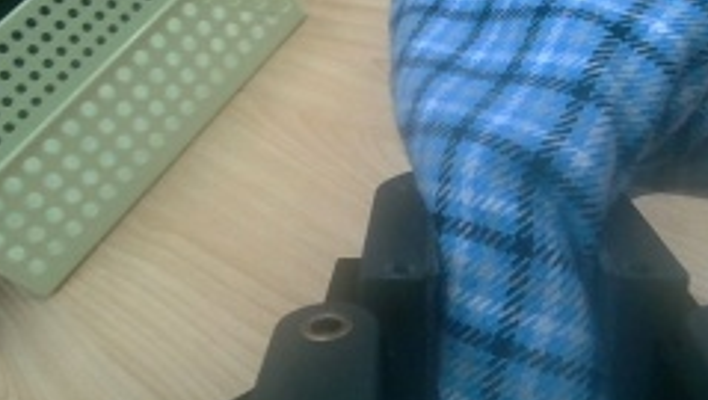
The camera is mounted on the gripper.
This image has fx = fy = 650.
Give a pixel on the cloth, and its distance along the optical axis in metres. Answer: (x=582, y=84), 0.081 meters
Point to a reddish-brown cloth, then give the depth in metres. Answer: Not visible
